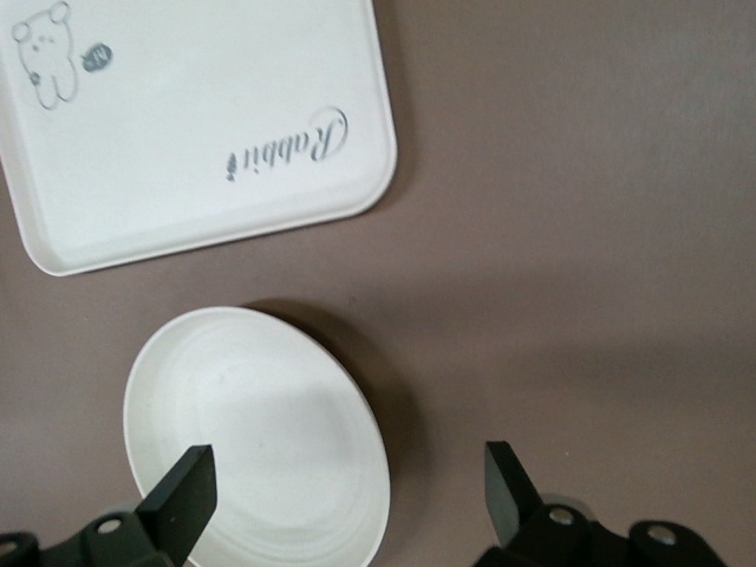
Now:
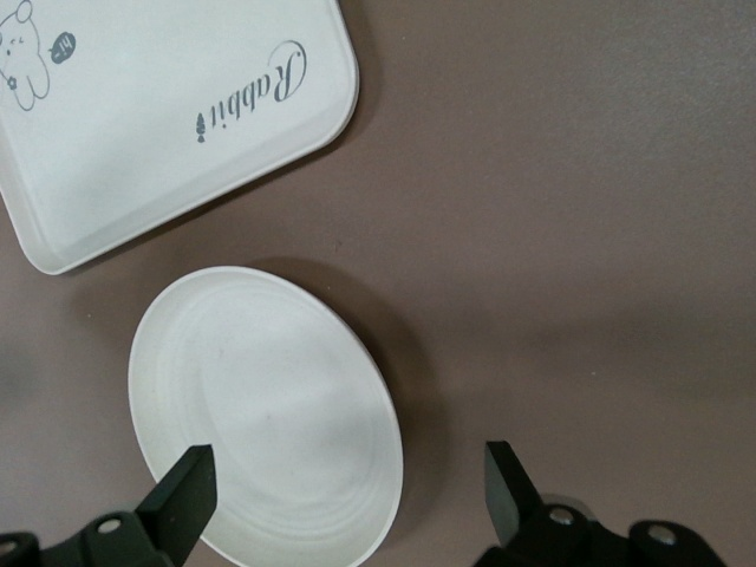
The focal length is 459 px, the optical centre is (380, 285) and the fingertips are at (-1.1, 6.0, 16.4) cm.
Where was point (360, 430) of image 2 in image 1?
[348, 465]
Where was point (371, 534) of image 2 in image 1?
[358, 555]
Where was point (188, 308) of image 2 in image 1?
[195, 334]
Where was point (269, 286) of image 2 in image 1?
[277, 329]
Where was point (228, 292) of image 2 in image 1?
[237, 326]
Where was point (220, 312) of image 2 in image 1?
[225, 342]
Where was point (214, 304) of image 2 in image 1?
[220, 334]
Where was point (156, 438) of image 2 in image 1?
[146, 451]
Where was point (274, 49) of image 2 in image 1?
[317, 111]
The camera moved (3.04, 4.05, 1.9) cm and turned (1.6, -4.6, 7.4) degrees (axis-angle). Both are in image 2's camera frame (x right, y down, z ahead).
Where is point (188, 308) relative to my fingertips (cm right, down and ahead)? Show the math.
Same point in image 1: (195, 334)
Lens distortion: small
Corrected for the turn = (195, 334) rotated by (-1.6, 4.6, -7.4) degrees = (244, 366)
Disparity in y = 366 - 308 = 58 px
Pixels from centre = 366 - 285 = 81 px
Depth = (focal length · move down - pixels from centre · move ahead) / disparity = (459 · 4.05 - 81 · 1.9) / 58 = (1858.95 - 153.9) / 58 = 1705.05 / 58 = 29.4 cm
Right of the camera ≈ -12.5 cm
Down from the camera ≈ 1.5 cm
From the fingertips = (right, down, depth) - fingertips = (-12.5, 1.5, 29.4) - (-1.1, 6.0, 16.4) = (-11.4, -4.5, 13.0) cm
If I closed now, would that point be between the fingertips? no
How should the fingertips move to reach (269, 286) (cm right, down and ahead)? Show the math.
Same point in image 1: (277, 329)
Lens distortion: small
Corrected for the turn = (277, 329) rotated by (-1.6, 4.6, -7.4) degrees = (322, 352)
Disparity in y = 352 - 286 = 66 px
Pixels from centre = 352 - 285 = 67 px
Depth = (focal length · move down - pixels from centre · move ahead) / disparity = (459 · 4.05 - 67 · 1.9) / 66 = (1858.95 - 127.3) / 66 = 1731.65 / 66 = 26.2 cm
Right of the camera = (x - centre x) · depth / focal length = (269 - 380) · 26.2 / 459 = -6.3 cm
Down from the camera = (y - centre y) · depth / focal length = (286 - 285) · 26.2 / 459 = 0.1 cm
From the fingertips = (right, down, depth) - fingertips = (-6.3, 0.1, 26.2) - (-1.1, 6.0, 16.4) = (-5.2, -5.9, 9.8) cm
If I closed now, would that point be between the fingertips? no
